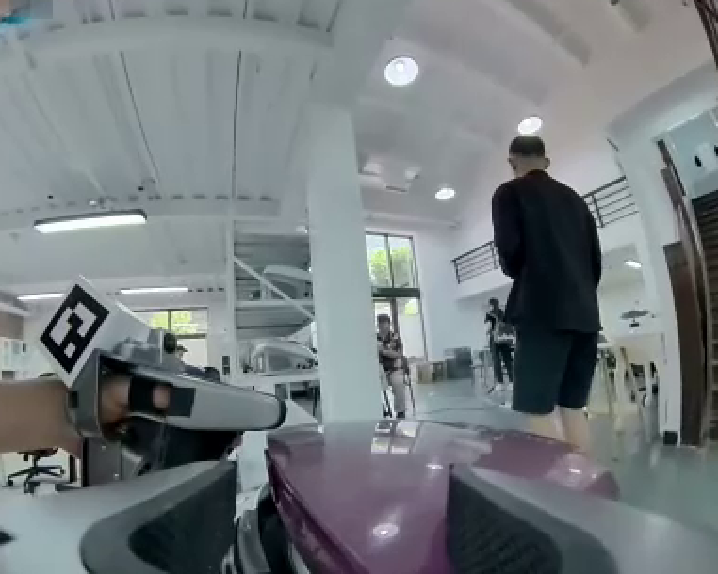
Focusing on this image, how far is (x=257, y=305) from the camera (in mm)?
1522

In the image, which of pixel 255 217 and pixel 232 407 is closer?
pixel 232 407

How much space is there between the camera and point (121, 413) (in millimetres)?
144

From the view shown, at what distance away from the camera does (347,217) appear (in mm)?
1542

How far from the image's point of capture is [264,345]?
175.8 centimetres

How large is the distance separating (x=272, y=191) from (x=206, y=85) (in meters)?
1.413

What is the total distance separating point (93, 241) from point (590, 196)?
8834 mm

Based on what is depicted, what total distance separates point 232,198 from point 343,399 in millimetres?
2614

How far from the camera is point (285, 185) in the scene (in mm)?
2679

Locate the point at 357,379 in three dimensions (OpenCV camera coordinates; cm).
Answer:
(-0.6, 44.6, 132.8)

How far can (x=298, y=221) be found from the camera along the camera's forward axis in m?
3.156

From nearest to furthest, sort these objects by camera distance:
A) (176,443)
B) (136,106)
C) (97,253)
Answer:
(176,443), (136,106), (97,253)

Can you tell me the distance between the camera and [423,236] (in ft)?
27.433

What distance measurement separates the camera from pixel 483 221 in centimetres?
756.2

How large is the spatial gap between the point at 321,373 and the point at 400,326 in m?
6.675

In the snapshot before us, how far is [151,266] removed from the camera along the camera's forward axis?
4161mm

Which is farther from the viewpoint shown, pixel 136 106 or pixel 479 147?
pixel 479 147

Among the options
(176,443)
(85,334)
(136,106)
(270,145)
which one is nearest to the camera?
(85,334)

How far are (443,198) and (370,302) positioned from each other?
24.596 feet

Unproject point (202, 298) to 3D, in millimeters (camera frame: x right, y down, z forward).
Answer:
(-3488, 184, 5857)

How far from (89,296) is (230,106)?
2249mm

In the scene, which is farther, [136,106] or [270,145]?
[270,145]

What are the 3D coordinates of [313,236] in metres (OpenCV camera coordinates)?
(-0.248, -0.286, 1.576)
